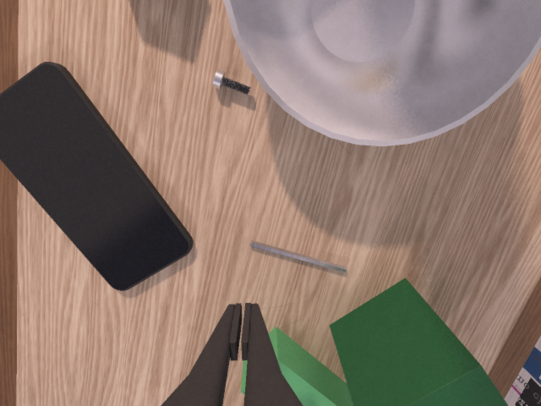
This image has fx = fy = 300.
Input: How far from the camera would you say the block seen at <407, 355> is? Answer in cm.
Output: It's 19.2 cm away.
Input: what is distance of the spot at pixel <479, 54> to the camera
Answer in cm.
Output: That's 17.4 cm.
Input: Checking: how far is the phone seen at <87, 178> from my camera right now? Answer in cm.
Output: The phone seen at <87, 178> sits about 21.2 cm away.
